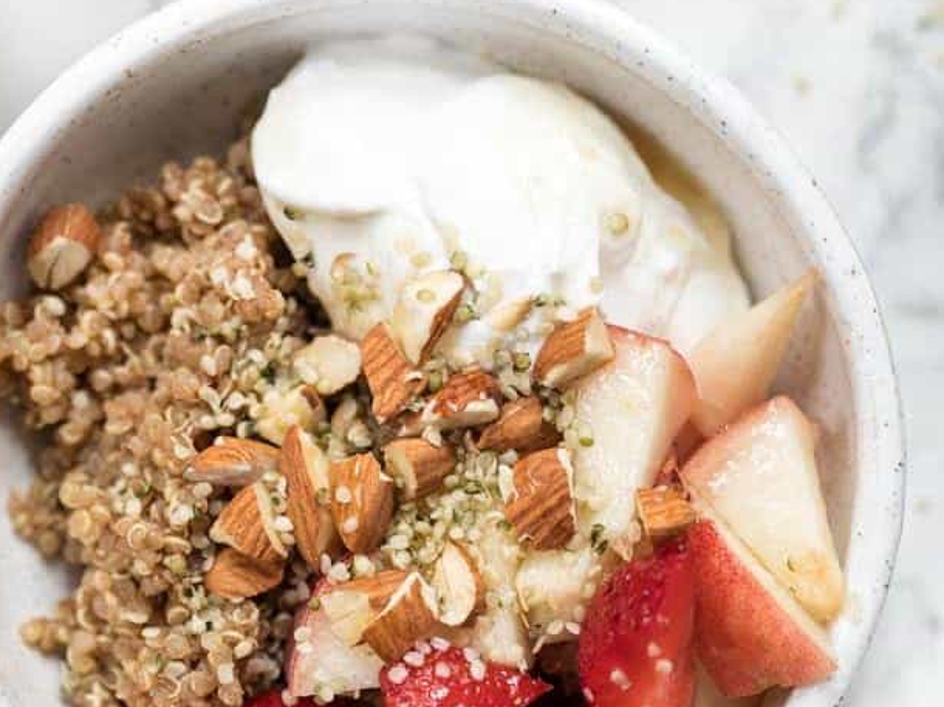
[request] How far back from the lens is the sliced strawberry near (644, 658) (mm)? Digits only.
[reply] 482
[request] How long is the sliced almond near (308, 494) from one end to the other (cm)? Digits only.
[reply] 2.1
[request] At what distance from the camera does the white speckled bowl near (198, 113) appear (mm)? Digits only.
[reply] 532
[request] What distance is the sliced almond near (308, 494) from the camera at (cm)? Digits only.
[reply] 49.1
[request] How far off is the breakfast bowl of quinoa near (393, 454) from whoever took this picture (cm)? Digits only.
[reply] 49.3
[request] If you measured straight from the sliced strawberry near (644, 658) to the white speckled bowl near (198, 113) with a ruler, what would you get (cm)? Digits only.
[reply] 12.1
